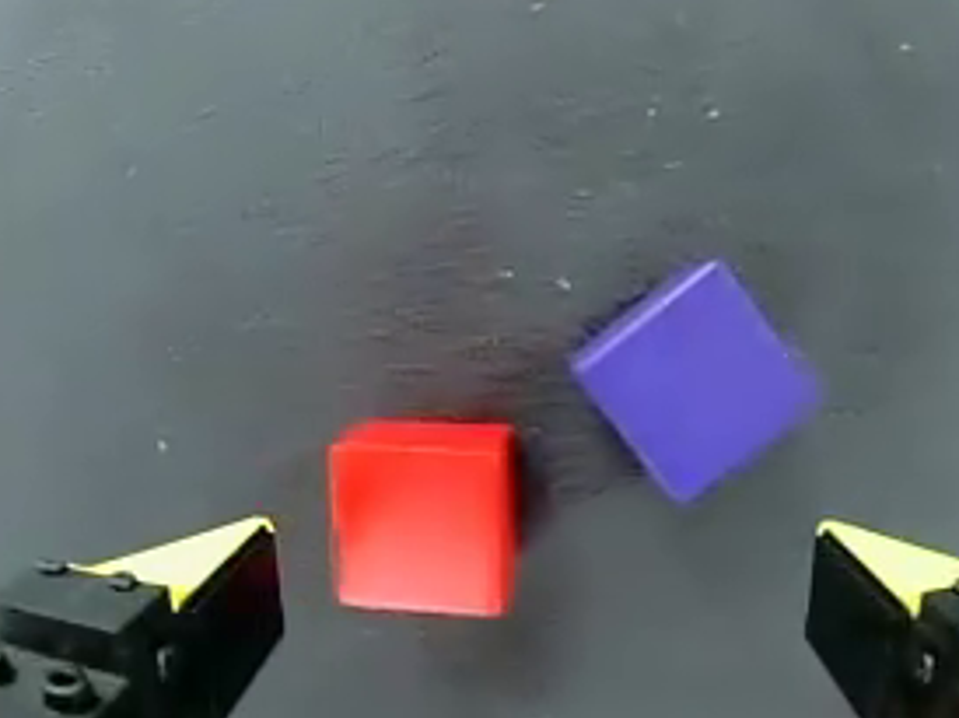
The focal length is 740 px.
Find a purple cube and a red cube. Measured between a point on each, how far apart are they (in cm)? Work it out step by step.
Purple cube: at (698, 380), depth ≈ 11.9 cm
Red cube: at (421, 513), depth ≈ 12.1 cm
Gap in the image plane ≈ 5.2 cm
Depth gap = 12.1 - 11.9 = 0.2 cm
Distance = √(gap in the image plane² + depth gap²) = √(5.2² + 0.2²) = 5.2 cm
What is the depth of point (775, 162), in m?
0.150
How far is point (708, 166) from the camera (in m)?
0.150
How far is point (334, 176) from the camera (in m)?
0.153
